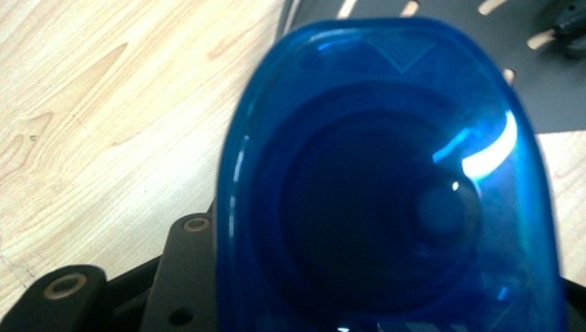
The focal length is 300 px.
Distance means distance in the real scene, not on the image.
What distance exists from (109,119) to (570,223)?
31.2 cm

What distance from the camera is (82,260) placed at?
0.196 meters

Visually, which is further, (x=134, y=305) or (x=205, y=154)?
(x=205, y=154)

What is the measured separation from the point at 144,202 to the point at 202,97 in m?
0.081

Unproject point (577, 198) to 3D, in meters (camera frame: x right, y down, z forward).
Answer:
(0.182, 0.021, 0.191)

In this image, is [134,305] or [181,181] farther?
[181,181]

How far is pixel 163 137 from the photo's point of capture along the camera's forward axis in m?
0.206

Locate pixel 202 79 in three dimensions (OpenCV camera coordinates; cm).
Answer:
(-6.4, -6.1, 21.1)

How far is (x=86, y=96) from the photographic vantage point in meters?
0.212

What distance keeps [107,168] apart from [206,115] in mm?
77

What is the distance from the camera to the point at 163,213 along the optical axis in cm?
19.8

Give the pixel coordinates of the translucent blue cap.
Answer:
(386, 180)

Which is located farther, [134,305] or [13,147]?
[13,147]

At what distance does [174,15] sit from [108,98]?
77 mm

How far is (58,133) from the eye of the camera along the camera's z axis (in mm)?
209

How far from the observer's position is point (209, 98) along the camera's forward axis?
208 mm

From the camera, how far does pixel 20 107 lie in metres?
0.212

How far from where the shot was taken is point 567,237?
0.188 metres
